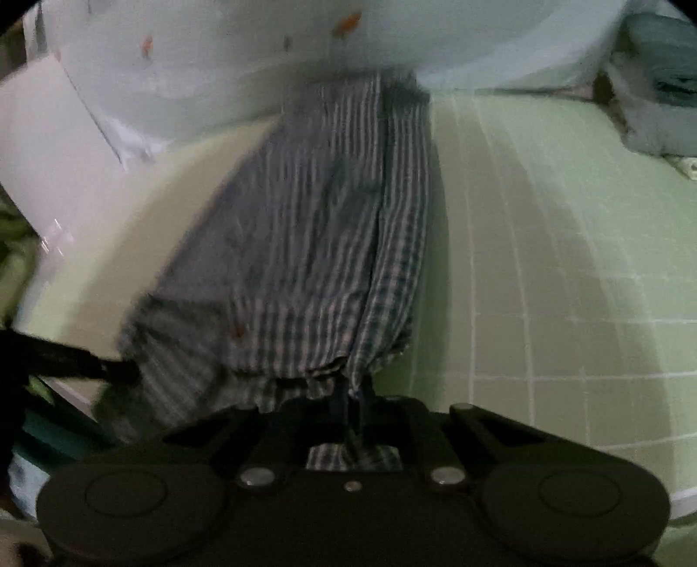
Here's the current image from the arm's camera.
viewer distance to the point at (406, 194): 32.2 cm
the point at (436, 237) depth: 28.9 cm
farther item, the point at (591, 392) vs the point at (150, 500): The point at (591, 392)
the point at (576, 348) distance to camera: 18.9 cm
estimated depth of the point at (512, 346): 20.3 cm
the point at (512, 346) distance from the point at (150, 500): 21.7 cm
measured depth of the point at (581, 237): 25.1 cm
